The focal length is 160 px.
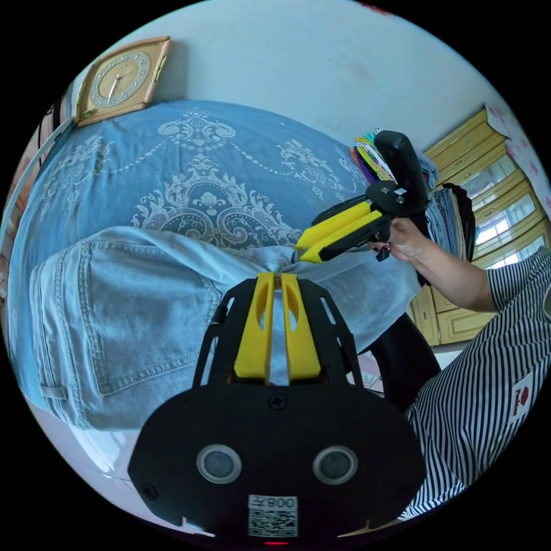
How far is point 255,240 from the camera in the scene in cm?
33.1

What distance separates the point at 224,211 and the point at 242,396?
1.139 feet

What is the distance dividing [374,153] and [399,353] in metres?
1.04

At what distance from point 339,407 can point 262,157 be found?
23.18 inches

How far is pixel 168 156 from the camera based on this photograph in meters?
0.28

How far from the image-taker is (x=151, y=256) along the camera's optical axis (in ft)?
0.65

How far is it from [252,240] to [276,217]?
0.10m

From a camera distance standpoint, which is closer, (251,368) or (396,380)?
(251,368)

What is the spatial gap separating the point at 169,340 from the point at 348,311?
355 millimetres

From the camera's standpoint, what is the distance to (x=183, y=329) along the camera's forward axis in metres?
0.21

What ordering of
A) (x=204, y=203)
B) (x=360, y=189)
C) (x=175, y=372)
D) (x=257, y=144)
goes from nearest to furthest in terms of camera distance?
(x=175, y=372) < (x=204, y=203) < (x=257, y=144) < (x=360, y=189)

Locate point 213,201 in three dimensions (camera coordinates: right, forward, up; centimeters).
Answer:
(-14.2, 31.3, 17.7)

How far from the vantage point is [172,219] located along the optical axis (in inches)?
10.28

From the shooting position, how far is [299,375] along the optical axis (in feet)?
0.20

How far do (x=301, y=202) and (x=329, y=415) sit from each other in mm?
482

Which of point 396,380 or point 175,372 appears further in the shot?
point 396,380

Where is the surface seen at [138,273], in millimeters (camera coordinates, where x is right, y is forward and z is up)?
(-200, 179, 12)

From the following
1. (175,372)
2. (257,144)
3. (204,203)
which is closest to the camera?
(175,372)

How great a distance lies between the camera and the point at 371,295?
0.41 meters

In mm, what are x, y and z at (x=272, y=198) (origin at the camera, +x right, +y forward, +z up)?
(-15, 390, 217)

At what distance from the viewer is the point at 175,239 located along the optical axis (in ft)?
0.71

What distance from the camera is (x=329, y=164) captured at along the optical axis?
2.035 feet

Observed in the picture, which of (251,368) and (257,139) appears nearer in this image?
(251,368)
